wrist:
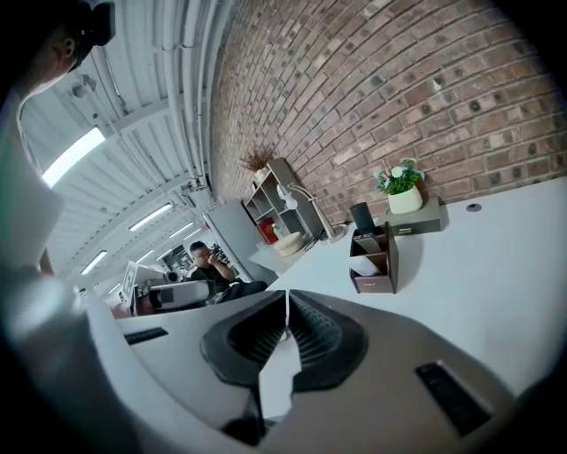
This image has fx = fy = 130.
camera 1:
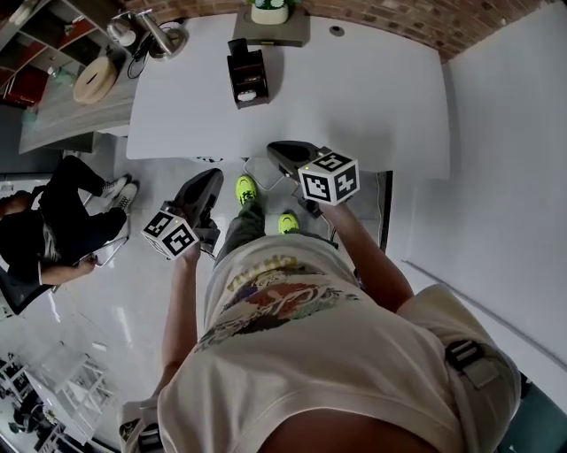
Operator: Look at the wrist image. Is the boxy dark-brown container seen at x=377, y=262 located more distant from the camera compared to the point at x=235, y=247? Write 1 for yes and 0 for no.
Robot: 0
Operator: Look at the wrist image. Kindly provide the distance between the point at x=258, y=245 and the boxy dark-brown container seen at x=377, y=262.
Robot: About 130.7 centimeters
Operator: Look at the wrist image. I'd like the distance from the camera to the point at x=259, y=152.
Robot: About 104.0 centimeters
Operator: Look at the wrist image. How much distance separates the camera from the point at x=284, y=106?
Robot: About 62.1 centimeters
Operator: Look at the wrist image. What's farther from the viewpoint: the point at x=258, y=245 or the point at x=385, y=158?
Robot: The point at x=258, y=245
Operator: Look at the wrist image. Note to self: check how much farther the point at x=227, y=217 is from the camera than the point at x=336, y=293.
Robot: About 147.7 centimeters
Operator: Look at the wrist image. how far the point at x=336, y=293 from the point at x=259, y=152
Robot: About 112.2 centimeters
